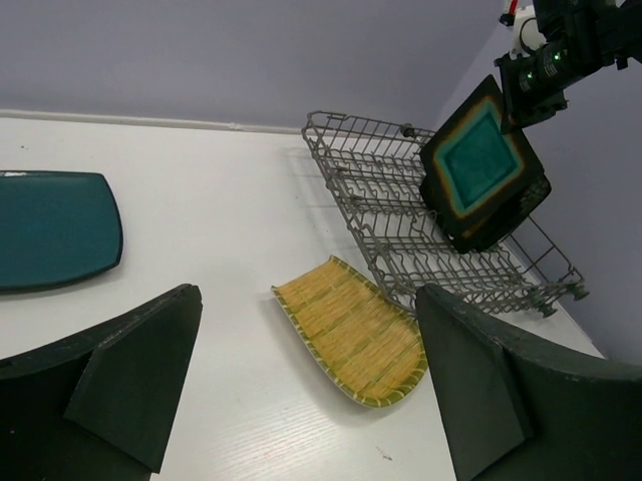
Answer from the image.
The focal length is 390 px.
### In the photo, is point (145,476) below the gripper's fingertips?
Yes.

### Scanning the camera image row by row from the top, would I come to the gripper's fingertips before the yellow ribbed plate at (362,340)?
Yes.

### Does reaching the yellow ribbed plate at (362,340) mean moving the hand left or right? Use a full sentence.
To line up with the yellow ribbed plate at (362,340), the gripper must shift right.

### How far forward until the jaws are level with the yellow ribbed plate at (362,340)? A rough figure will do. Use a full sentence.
The forward offset of the yellow ribbed plate at (362,340) from the gripper's fingertips along the tool axis is 16 centimeters.

